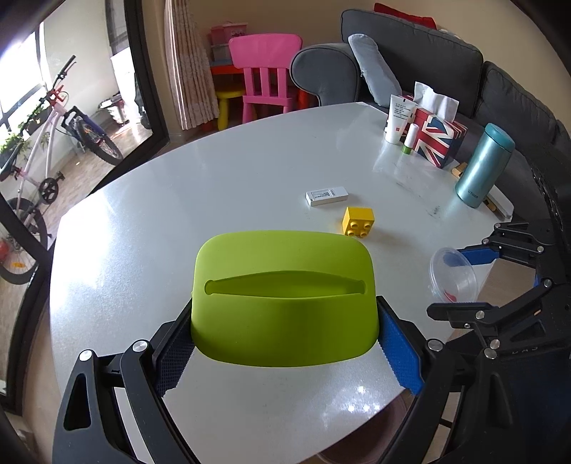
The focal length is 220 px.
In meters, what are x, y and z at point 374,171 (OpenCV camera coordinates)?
(0.148, -0.120, 0.341)

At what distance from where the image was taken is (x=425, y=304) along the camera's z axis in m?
0.209

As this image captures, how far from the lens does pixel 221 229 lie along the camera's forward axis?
0.269 meters

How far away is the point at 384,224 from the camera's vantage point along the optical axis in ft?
0.903

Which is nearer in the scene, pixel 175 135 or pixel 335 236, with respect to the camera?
pixel 335 236

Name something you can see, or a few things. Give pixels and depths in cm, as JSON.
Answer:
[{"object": "green cover", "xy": [284, 303], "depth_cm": 8.8}]

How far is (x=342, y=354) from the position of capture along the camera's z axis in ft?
0.283

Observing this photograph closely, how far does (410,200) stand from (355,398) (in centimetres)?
28.9

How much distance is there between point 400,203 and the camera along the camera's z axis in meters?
0.300

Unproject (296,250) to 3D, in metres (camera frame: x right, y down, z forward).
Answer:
(0.004, 0.004, 0.102)

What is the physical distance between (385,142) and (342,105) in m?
0.217

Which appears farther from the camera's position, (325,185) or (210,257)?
(325,185)

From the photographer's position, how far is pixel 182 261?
24.1 cm

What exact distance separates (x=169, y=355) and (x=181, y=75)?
4.324 feet

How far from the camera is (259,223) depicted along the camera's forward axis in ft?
0.896

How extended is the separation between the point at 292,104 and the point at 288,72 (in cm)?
18.3

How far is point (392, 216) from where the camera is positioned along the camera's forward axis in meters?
0.284

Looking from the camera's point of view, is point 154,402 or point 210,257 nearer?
point 154,402
